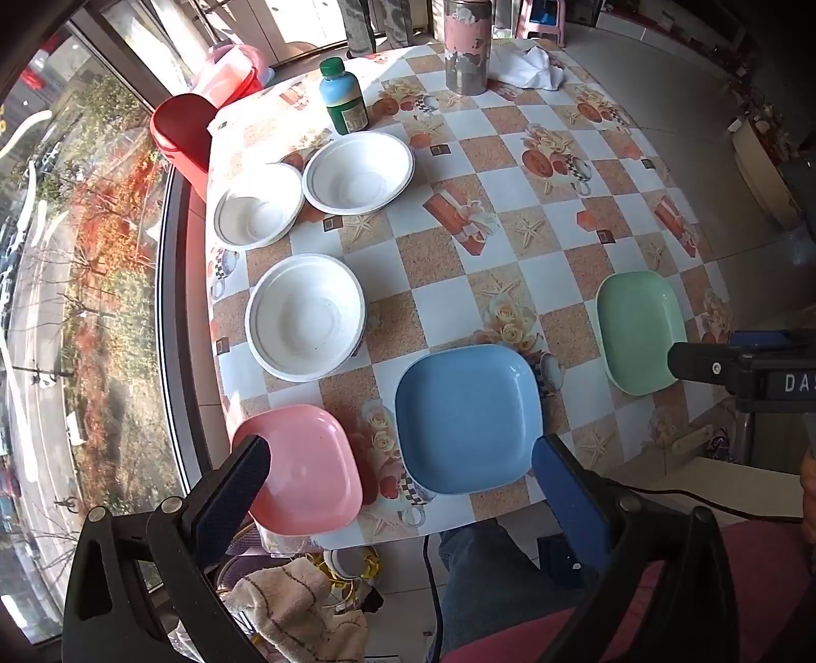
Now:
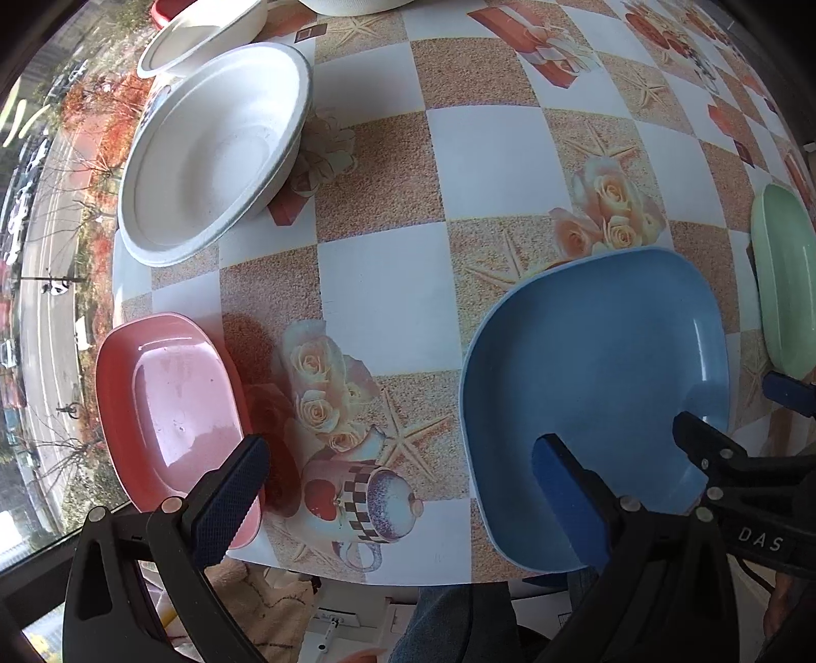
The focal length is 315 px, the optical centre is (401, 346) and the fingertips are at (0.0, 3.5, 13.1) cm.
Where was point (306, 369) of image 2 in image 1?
[375, 422]
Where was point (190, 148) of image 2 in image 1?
[278, 308]
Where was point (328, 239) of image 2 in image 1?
[376, 362]
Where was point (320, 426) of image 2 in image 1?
[385, 448]
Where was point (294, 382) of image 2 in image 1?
[369, 430]
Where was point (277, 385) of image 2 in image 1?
[361, 433]
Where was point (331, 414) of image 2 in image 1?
[390, 441]
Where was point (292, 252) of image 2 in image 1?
[359, 369]
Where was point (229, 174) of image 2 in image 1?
[310, 327]
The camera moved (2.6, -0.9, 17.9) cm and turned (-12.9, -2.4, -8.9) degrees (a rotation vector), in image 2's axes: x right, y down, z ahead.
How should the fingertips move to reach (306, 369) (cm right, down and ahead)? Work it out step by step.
Same point in image 1: (375, 422)
Lens distortion: small
Corrected for the turn = (375, 422) rotated by (12.9, 2.4, 8.9) degrees = (383, 346)
Shift in x = 383 - 306 = 77 px
Pixels from centre = 383 - 401 = -18 px
Depth = (focal length * move right - pixels from centre * move ahead) / shift = (315 * 2.6 - (-18) * 17.9) / 77 = (819 - (-322.2)) / 77 = 1141.2 / 77 = 14.8 cm
Right of the camera = (x - centre x) * depth / focal length = (306 - 401) * 14.8 / 315 = -4.5 cm
Down from the camera = (y - centre y) * depth / focal length = (369 - 346) * 14.8 / 315 = 1.1 cm
From the fingertips = (right, down, depth) - fingertips = (-4.5, 1.1, 14.8) - (0.0, 3.5, 13.1) = (-4.5, -2.4, 1.7) cm
Between the fingers? no
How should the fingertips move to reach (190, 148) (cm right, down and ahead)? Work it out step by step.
Same point in image 1: (278, 308)
Lens distortion: too large to triangulate
Estimated depth ~ 13.6 cm
Right of the camera ~ -13.4 cm
Down from the camera ~ -12.6 cm
From the fingertips = (right, down, depth) - fingertips = (-13.4, -12.6, 13.6) - (0.0, 3.5, 13.1) = (-13.4, -16.1, 0.5) cm
Between the fingers? no
